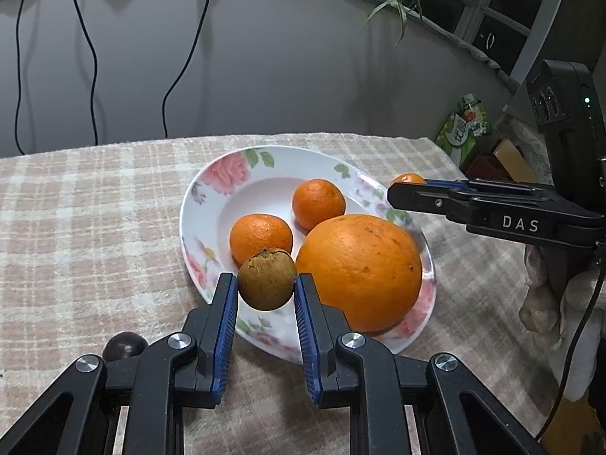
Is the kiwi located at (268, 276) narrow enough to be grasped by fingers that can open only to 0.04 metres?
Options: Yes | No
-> Yes
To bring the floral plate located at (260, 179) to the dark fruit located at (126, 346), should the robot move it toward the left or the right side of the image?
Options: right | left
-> left
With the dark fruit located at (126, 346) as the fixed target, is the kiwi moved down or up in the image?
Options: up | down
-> down
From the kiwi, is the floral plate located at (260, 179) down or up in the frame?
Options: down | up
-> up
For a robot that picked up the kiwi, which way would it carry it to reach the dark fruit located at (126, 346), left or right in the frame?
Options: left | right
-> left
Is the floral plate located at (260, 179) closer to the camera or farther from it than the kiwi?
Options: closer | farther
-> farther
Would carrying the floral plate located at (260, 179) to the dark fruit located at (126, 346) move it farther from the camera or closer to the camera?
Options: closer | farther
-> closer
